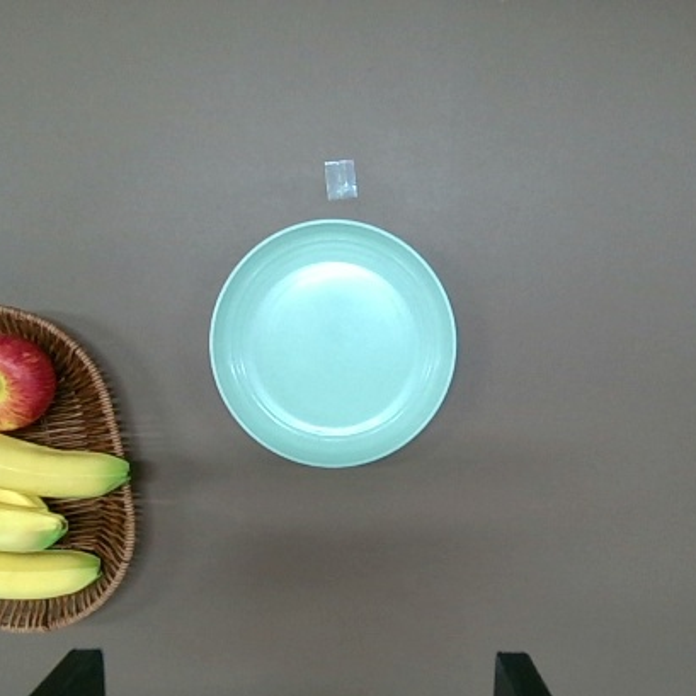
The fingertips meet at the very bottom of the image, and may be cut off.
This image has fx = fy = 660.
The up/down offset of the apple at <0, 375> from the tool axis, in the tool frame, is 6.4 cm up.
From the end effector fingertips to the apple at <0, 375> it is 42.4 cm.
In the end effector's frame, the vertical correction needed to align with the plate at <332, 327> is 10.1 cm up.
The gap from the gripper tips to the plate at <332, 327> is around 40.2 cm.
